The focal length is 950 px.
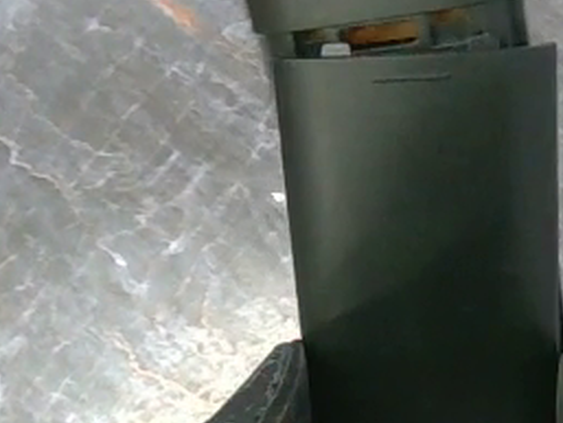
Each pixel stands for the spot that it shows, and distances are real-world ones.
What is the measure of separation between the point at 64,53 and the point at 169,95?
0.048 m

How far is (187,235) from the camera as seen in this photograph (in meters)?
0.369

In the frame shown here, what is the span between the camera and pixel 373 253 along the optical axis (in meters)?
0.135

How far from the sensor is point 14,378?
37.0cm

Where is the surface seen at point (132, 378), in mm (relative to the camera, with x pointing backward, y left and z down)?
(-359, 53, 61)

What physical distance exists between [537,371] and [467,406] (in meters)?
0.012

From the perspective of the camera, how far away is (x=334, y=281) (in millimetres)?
137

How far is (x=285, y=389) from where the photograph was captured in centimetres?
12.2

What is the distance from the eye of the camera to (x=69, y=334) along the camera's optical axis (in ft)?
1.213

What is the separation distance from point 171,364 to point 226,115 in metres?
0.098

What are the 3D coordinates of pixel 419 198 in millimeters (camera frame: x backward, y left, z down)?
(-132, -20, -2)

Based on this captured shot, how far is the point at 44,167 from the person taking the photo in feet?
1.280

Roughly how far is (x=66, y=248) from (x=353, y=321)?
0.257m

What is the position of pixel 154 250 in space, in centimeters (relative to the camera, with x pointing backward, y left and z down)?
(-37.0, 4.6, 1.5)

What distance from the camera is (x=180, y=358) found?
1.169 ft

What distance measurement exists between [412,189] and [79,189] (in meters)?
0.269

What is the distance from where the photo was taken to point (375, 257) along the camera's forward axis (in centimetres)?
13.5

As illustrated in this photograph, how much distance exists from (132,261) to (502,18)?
0.858 ft
